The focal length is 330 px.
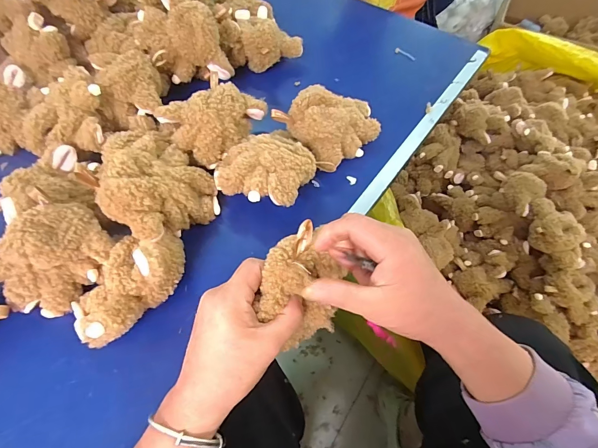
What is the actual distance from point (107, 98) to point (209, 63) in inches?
5.64

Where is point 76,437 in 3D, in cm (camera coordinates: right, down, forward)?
(-20.3, 19.5, 29.9)

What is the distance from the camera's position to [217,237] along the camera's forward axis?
39.5 cm

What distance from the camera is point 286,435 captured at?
401 millimetres

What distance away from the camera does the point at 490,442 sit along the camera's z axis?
0.946 ft

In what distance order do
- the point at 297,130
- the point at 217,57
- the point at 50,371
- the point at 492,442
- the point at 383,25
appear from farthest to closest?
the point at 383,25
the point at 217,57
the point at 297,130
the point at 50,371
the point at 492,442

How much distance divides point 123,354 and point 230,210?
190 mm

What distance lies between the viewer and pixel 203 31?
0.438m

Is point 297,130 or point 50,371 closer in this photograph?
point 50,371

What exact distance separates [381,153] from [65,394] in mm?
442

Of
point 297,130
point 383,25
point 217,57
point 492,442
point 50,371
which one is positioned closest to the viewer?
point 492,442

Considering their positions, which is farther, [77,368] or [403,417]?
[403,417]

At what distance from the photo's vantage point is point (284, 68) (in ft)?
1.728

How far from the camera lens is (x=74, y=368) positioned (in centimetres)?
32.1

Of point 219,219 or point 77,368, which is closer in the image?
point 77,368

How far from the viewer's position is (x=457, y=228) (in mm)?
690

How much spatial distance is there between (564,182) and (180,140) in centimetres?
71.0

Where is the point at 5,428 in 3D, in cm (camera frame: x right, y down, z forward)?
(-27.0, 18.9, 30.2)

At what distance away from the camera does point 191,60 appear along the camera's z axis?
461 mm

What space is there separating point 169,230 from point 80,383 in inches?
6.58

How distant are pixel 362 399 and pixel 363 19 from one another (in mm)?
822

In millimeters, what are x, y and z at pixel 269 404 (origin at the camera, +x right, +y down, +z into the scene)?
(-35, 215, 390)

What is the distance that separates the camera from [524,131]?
2.317 feet
